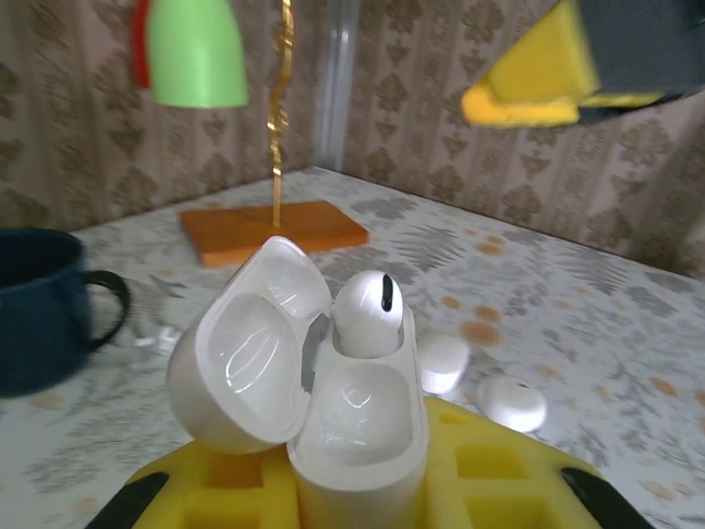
<question>Find the depth of pixel (630, 215).
1) 31.8 centimetres
2) 66.2 centimetres
3) 7.3 centimetres
4) 15.3 centimetres</question>
<answer>2</answer>
<question>please estimate depth for pixel (467, 151)
1) 113.7 centimetres
2) 51.1 centimetres
3) 34.2 centimetres
4) 76.2 centimetres</question>
<answer>4</answer>
<question>Which one's nearer, pixel (409, 74) or pixel (258, 246)?
1) pixel (409, 74)
2) pixel (258, 246)</question>
<answer>2</answer>
<question>I'm wondering how far pixel (467, 151) is from pixel (630, 215).
1) 44.1 centimetres
2) 27.9 centimetres
3) 11.2 centimetres
4) 17.7 centimetres</question>
<answer>2</answer>
<question>Camera-to-pixel (469, 49) range?
1) 29.6 centimetres
2) 45.6 centimetres
3) 108.1 centimetres
4) 70.2 centimetres</question>
<answer>4</answer>
<question>Depth estimate for pixel (616, 432), please.
1) 67.8 centimetres
2) 142.7 centimetres
3) 32.2 centimetres</question>
<answer>3</answer>
<question>Say the depth of pixel (519, 25).
1) 16.3 centimetres
2) 65.5 centimetres
3) 32.6 centimetres</question>
<answer>2</answer>
<question>Estimate the true distance between pixel (409, 74) and pixel (258, 246).
1) 96.7 centimetres
2) 47.6 centimetres</question>
<answer>2</answer>
